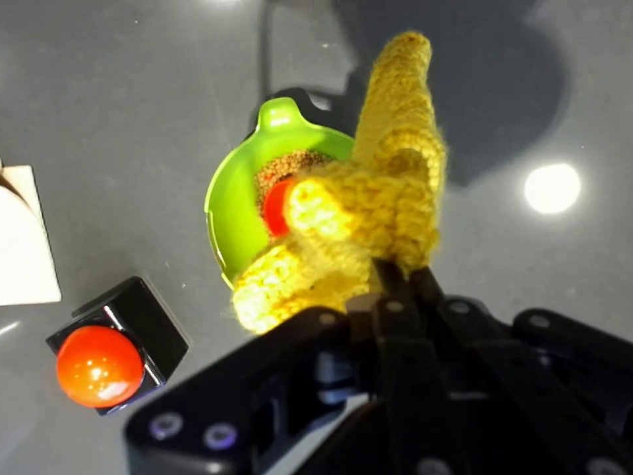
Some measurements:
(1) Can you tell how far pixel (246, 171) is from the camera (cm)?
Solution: 49.2 centimetres
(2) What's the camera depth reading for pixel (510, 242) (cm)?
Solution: 52.5 centimetres
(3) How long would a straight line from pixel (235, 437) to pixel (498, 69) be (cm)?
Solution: 48.8 centimetres
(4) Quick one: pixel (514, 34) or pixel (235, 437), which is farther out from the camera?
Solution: Pixel (514, 34)
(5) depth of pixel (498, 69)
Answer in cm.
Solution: 48.3 centimetres
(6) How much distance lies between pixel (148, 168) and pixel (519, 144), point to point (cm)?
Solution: 39.6 centimetres
